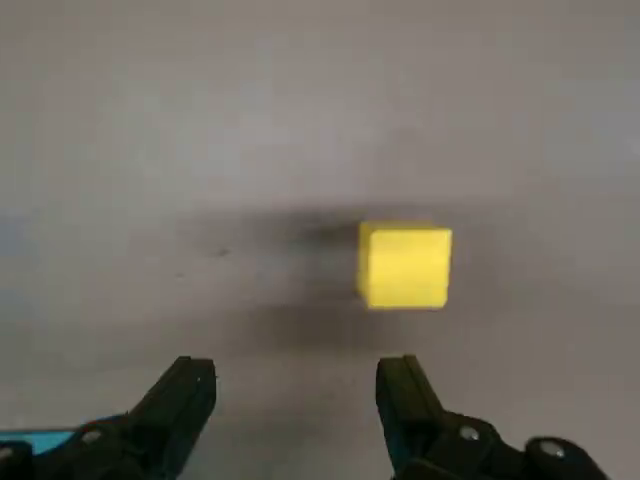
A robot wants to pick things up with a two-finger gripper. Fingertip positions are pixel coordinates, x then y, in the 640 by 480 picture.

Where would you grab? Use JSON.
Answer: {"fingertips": [[397, 322], [400, 194]]}

